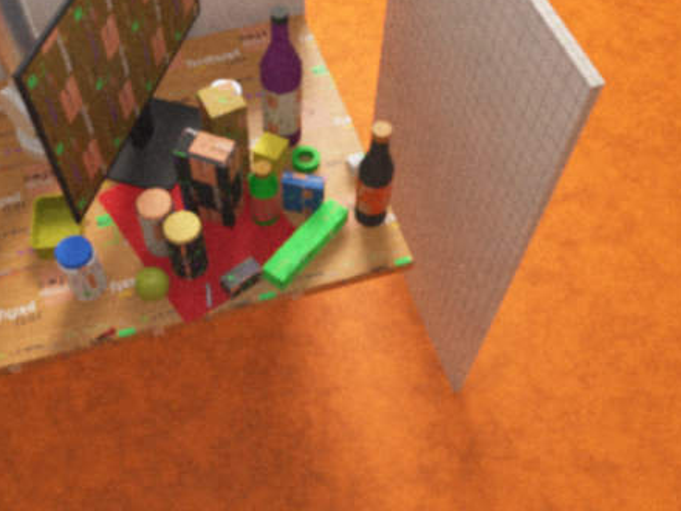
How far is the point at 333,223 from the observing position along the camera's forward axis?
1.364 meters

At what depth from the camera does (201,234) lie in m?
1.255

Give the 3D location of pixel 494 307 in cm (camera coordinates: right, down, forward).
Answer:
(31.5, 10.7, 163.1)

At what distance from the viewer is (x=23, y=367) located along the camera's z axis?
1247 millimetres

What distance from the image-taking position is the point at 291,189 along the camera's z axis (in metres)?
1.363

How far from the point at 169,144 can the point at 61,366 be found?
835 mm

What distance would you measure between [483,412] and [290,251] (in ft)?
2.933

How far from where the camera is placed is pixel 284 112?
55.53 inches

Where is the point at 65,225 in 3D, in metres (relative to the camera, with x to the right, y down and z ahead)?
(-0.507, -0.056, 1.377)

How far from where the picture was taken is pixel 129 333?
1.270 meters

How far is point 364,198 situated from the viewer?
4.407 feet

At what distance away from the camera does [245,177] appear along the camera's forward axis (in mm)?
1443

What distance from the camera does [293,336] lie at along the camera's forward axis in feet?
6.807

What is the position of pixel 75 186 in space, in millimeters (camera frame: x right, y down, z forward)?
(-428, -112, 1206)
